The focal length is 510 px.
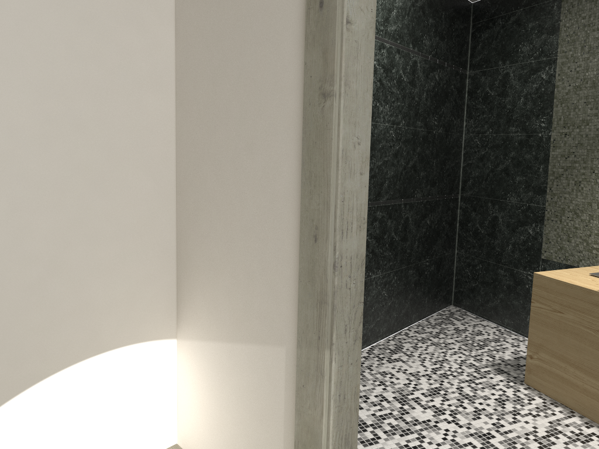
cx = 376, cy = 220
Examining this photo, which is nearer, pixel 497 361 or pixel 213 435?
pixel 213 435

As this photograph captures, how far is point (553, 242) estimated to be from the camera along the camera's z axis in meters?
3.85

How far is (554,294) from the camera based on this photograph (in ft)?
10.00

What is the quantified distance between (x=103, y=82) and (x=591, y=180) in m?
3.01

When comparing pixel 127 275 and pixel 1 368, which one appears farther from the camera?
pixel 127 275

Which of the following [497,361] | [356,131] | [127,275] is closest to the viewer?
[356,131]

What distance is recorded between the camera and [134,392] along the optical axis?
223 cm

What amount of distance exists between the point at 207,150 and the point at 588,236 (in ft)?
8.77

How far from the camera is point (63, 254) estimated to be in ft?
6.30

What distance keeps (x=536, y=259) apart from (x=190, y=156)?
2804mm

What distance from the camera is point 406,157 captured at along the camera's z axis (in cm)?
392

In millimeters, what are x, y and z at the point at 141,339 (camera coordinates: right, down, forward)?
(-1023, 518, 2230)

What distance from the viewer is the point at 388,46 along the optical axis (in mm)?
3562

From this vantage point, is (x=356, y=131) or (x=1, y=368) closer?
(x=356, y=131)

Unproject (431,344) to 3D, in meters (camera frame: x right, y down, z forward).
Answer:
(0.42, 0.94, 3.89)

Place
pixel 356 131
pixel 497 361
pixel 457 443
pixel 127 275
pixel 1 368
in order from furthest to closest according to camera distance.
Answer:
1. pixel 497 361
2. pixel 457 443
3. pixel 127 275
4. pixel 1 368
5. pixel 356 131

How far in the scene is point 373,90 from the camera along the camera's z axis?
347 cm

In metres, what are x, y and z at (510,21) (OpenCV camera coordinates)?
(1.10, -1.63, 4.18)

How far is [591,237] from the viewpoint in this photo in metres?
3.56

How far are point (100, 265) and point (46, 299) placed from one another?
0.22 m

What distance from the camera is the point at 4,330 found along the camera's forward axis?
70.3 inches

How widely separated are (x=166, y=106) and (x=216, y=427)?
1389 millimetres

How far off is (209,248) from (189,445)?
0.98 m
